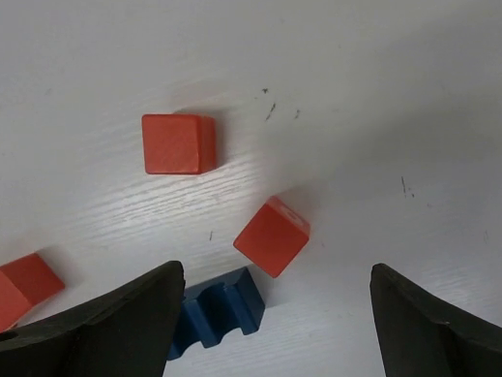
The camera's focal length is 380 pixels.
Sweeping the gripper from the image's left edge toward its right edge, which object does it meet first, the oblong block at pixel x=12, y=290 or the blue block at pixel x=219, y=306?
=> the oblong block
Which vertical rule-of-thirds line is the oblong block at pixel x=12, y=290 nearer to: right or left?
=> left
